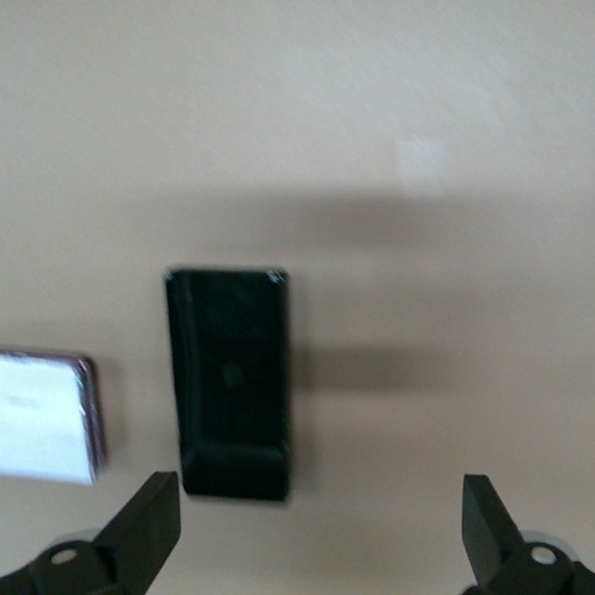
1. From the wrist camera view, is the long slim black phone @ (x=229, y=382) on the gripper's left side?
yes
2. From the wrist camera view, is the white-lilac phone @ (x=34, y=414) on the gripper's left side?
yes
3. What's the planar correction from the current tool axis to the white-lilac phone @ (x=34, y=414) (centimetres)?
left by 19.4 / down by 2.2
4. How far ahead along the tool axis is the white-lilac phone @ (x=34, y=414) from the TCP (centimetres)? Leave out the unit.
14.0
